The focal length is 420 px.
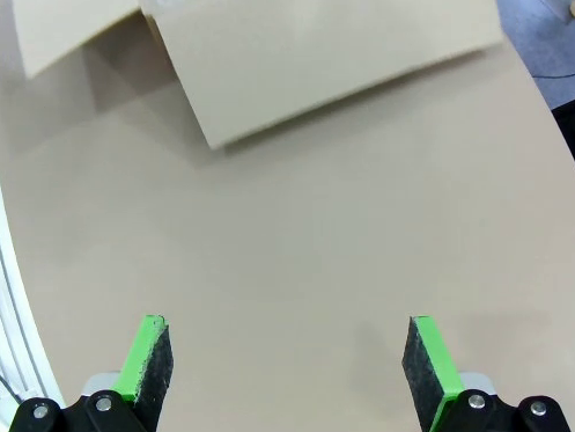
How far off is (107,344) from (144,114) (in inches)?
8.89

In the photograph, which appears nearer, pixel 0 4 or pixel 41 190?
pixel 41 190

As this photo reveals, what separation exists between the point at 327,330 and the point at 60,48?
342 mm

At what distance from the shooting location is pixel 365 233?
0.377 m

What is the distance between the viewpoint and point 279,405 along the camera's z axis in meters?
0.347

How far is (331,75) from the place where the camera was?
0.348 m

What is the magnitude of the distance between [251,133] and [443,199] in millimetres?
195

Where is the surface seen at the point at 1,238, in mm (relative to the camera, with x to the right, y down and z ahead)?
(-418, 30, 509)

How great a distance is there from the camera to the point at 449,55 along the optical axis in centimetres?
37.2

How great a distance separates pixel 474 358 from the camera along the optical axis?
0.360m

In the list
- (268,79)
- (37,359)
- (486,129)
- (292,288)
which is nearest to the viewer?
(268,79)

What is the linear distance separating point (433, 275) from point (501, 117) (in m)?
0.191

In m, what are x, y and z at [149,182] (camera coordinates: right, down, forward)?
(-0.130, -0.032, 0.379)

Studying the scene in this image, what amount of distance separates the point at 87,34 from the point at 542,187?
18.31 inches

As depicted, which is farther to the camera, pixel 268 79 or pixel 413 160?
pixel 413 160

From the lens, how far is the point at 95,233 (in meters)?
0.370

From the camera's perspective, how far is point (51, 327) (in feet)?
1.158

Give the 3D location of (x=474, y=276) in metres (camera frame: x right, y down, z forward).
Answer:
(0.181, 0.058, 0.373)

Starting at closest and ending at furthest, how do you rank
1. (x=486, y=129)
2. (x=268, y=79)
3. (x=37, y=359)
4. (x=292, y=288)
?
(x=268, y=79)
(x=292, y=288)
(x=486, y=129)
(x=37, y=359)

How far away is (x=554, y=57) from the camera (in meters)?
1.413

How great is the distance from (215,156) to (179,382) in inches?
8.31

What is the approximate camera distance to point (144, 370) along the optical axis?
0.105m

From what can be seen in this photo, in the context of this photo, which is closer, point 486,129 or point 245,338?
point 245,338
